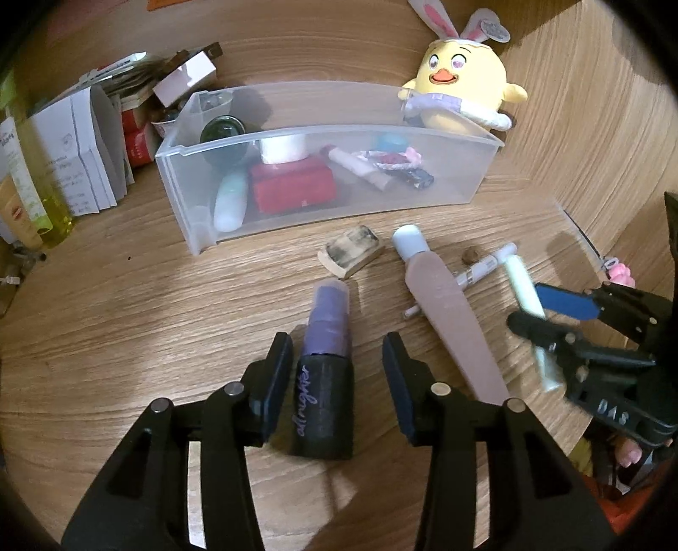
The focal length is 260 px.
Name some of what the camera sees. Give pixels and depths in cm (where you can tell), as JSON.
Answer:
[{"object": "black-and-purple setting spray bottle", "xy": [323, 381], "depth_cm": 9.7}, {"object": "clear plastic bin", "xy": [483, 168]}]

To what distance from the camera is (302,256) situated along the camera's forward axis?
0.168 metres

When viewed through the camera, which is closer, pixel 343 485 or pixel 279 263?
pixel 343 485

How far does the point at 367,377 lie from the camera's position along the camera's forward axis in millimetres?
123

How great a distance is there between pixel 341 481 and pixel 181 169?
171 mm

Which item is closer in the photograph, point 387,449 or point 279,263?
point 387,449

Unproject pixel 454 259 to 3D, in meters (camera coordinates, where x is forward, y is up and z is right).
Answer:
(0.181, 0.011, 0.086)

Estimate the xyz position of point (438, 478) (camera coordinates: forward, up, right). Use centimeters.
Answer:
(4.2, -4.6, 2.3)

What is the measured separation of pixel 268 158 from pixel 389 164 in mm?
81

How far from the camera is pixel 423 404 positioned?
0.071 metres

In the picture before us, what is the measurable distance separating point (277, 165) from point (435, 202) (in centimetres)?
14.4

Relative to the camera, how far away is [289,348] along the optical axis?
4.26 inches

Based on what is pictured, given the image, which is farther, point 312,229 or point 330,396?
point 312,229

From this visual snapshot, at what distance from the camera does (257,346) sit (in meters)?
0.127

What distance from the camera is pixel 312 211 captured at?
17.8 centimetres

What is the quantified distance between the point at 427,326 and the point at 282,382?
0.296 ft

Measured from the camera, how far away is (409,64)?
0.329 metres

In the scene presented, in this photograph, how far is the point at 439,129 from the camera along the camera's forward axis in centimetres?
24.5
